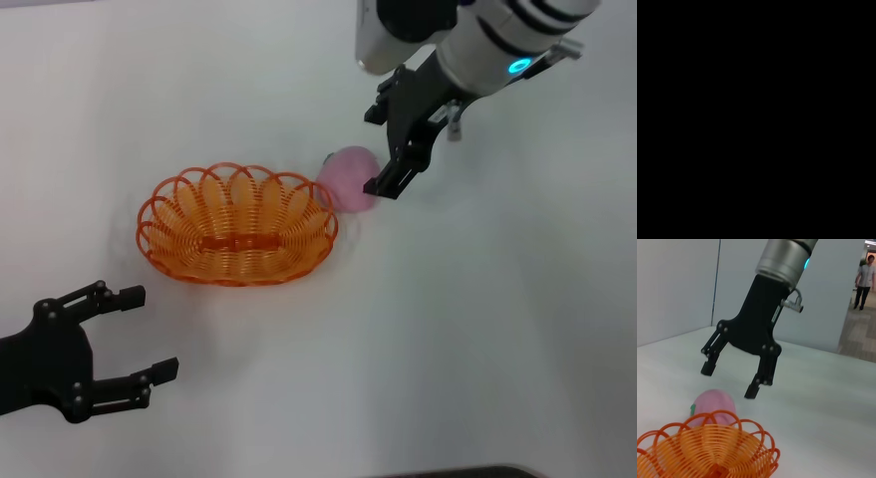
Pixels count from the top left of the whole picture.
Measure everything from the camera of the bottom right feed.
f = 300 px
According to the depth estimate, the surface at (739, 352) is 28.0 inches from the camera.
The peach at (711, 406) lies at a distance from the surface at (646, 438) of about 3.3 inches.
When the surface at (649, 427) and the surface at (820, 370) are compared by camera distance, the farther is the surface at (820, 370).
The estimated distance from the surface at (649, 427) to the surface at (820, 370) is 16.2 inches.
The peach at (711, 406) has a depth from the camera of 14.1 inches.
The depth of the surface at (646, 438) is 13.7 inches.
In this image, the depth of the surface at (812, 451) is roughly 14.7 inches.
